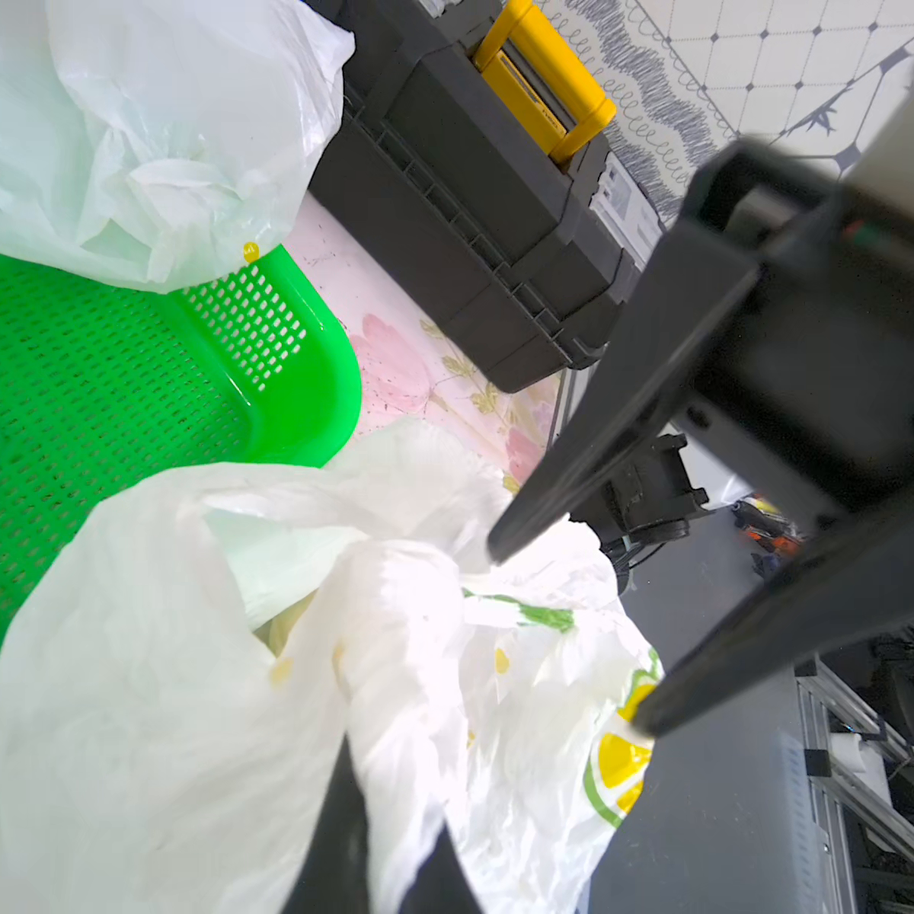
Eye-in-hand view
Where does the plain white bag at (x=110, y=138) sit relative to the end effector, in its frame, along all three axes? Report lengths in cm. Round it.
Answer: Left 14cm / up 10cm / forward 24cm.
Distance from the jaw tips to the green basket at (x=33, y=385) along the approach axis? Report lengths in cm. Round it.
Answer: 24cm.
what's the side-to-side gap from the fingers to the green basket at (x=33, y=385)
Report lengths in cm. Round it.
Answer: Left 21cm.
